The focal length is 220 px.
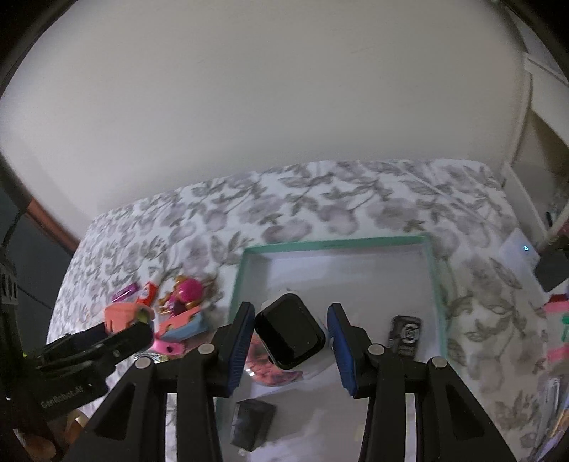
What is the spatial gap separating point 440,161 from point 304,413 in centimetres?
45.8

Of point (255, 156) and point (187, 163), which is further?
point (187, 163)

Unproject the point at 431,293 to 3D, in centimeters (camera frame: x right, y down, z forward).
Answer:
(16.7, 5.0, 21.4)

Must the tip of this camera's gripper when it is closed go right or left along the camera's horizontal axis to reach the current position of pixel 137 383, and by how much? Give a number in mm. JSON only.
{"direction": "left", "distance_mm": 52}

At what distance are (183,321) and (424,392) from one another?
10.84 inches

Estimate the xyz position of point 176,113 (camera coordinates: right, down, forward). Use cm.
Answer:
(-22.9, -28.1, 34.1)

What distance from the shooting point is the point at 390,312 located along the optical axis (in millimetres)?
219

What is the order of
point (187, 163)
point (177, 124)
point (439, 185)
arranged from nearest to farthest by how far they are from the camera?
point (439, 185), point (177, 124), point (187, 163)

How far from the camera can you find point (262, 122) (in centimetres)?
35.1

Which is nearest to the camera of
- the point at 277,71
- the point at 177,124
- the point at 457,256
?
the point at 457,256

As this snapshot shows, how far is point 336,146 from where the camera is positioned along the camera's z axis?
366 millimetres

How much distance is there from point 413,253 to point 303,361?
21.3cm

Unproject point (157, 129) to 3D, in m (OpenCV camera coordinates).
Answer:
(-0.296, -0.272, 0.371)

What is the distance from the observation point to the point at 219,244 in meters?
0.341

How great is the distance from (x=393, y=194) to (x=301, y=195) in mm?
149

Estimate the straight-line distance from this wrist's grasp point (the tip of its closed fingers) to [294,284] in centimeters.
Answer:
14.0

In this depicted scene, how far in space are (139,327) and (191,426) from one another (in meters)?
0.121

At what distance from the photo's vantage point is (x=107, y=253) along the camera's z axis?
451mm

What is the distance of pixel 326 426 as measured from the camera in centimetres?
17.0

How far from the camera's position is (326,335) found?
0.359 feet

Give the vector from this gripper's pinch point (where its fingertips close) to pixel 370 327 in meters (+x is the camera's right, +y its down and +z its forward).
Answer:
(0.088, 0.048, 0.088)

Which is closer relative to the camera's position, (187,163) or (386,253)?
(386,253)

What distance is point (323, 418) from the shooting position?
17.6cm

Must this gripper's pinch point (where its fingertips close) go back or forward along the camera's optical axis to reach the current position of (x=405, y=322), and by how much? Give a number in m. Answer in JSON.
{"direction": "forward", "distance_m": 0.055}

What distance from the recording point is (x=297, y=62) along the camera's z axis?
0.828ft

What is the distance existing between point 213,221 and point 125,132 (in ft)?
1.197

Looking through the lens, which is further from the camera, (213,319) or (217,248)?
(217,248)
